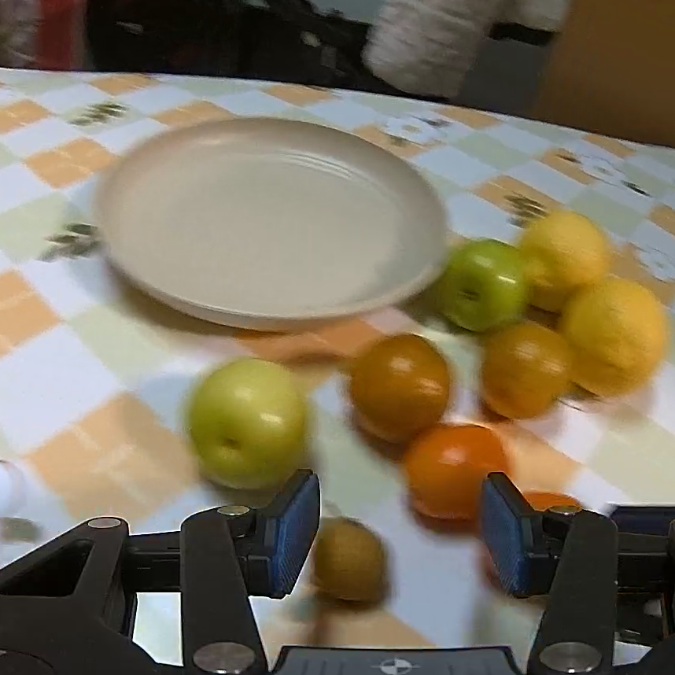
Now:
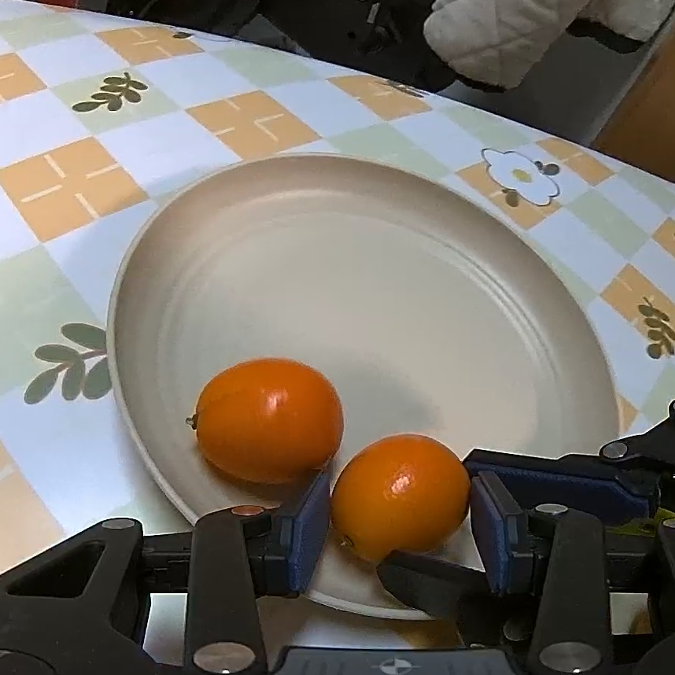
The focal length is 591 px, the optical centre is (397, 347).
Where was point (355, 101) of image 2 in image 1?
[276, 98]
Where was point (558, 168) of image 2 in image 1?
[448, 122]
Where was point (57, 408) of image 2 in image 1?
[62, 262]
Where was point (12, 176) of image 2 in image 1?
[36, 162]
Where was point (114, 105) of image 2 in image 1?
[101, 119]
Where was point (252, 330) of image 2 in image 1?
[185, 213]
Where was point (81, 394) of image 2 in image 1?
[77, 254]
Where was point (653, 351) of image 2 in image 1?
[518, 222]
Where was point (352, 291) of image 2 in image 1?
[256, 192]
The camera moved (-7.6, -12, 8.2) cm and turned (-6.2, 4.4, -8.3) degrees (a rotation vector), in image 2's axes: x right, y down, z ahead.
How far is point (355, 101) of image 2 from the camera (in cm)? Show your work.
In image 1: (276, 98)
Lens distortion: too large to triangulate
Depth ≈ 35.0 cm
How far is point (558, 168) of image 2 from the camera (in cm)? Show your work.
In image 1: (448, 122)
Lens distortion: too large to triangulate
Depth ≈ 39.8 cm
